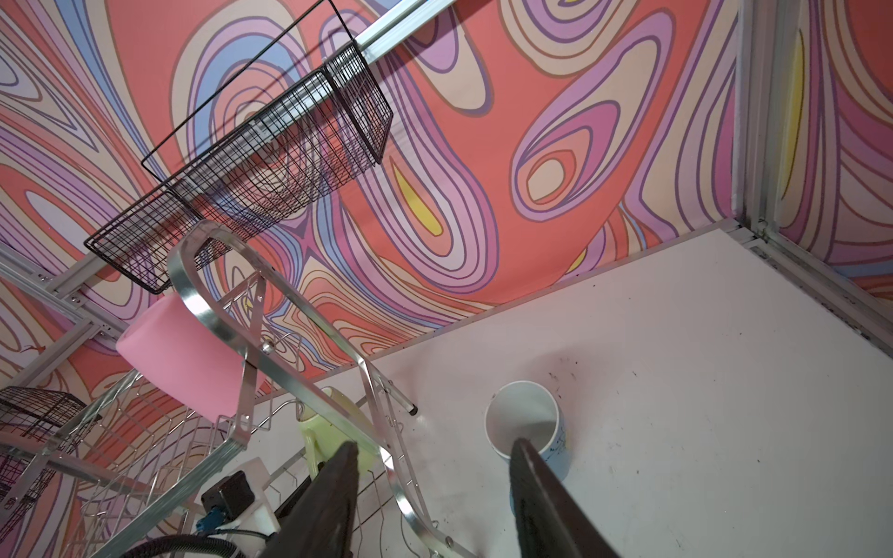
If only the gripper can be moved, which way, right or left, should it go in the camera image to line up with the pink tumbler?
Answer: left
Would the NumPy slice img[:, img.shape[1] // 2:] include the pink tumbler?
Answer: no
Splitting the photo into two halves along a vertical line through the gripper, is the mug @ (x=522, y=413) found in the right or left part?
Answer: right
